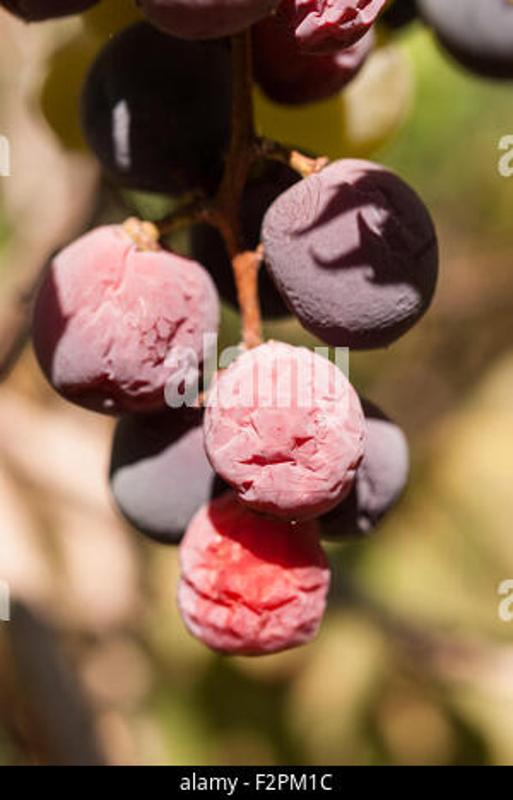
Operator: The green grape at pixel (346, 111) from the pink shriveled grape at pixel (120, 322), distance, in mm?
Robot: 44 mm
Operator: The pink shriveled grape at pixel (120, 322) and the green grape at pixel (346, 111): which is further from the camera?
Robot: the green grape
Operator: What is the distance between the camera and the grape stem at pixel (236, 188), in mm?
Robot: 125 mm
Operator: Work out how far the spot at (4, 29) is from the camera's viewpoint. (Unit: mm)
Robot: 170 mm
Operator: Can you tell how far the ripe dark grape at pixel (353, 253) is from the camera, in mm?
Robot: 115 mm
